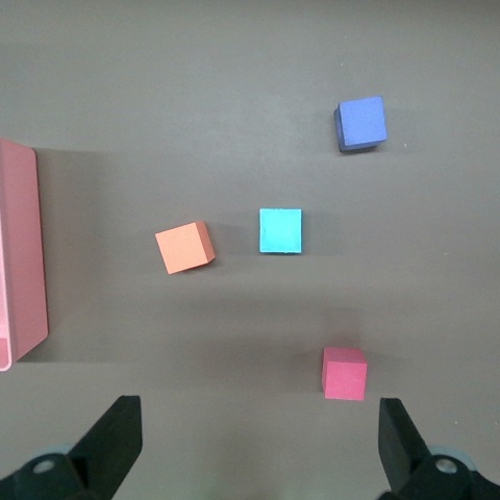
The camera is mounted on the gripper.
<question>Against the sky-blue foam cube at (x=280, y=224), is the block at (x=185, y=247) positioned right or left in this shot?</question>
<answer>left</answer>
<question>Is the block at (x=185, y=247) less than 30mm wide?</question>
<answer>no</answer>
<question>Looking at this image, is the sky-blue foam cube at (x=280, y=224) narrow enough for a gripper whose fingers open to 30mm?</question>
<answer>no</answer>
